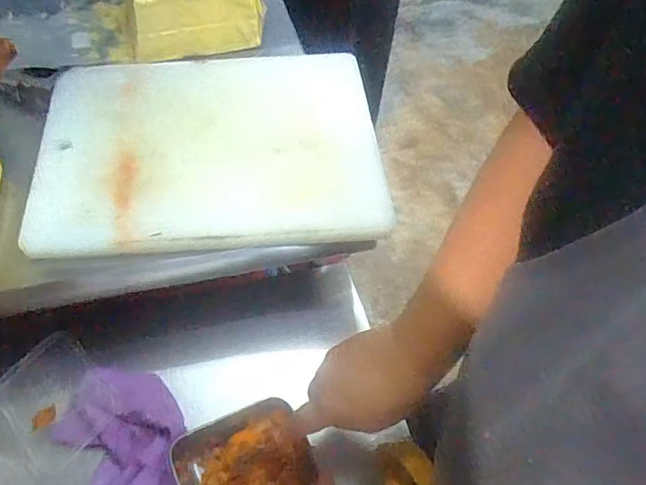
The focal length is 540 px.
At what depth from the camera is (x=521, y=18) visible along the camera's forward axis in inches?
87.92

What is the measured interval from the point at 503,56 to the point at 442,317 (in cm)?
189.6

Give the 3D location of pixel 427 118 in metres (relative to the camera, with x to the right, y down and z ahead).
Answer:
(0.346, -0.419, 1.894)

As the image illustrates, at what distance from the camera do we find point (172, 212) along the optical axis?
22.19 inches

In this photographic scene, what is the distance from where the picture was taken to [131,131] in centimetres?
62.5

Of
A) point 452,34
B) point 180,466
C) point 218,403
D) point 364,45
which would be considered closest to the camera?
point 180,466

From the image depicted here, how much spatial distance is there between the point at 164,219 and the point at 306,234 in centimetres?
15.2

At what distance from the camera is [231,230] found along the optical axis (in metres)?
0.559

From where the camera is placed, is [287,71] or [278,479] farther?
[287,71]

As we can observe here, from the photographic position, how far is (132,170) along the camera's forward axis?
23.55 inches

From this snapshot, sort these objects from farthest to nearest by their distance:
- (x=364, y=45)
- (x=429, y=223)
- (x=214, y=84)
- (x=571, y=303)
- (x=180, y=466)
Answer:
1. (x=429, y=223)
2. (x=364, y=45)
3. (x=214, y=84)
4. (x=180, y=466)
5. (x=571, y=303)

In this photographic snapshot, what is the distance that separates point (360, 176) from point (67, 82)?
0.388m

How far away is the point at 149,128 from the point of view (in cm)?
62.8

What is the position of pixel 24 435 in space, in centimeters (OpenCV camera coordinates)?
(-32.3, 20.9, 54.4)

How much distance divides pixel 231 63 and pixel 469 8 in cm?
178.3

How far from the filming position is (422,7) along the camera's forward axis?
2149mm

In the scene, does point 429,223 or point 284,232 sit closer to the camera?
point 284,232

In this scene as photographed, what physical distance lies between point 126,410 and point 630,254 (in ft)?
1.603

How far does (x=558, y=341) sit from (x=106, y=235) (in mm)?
447

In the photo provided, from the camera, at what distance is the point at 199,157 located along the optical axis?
613 millimetres

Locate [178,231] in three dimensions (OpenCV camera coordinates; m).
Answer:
(-0.152, -0.012, 0.552)

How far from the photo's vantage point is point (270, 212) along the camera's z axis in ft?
1.882

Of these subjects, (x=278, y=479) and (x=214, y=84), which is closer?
(x=278, y=479)
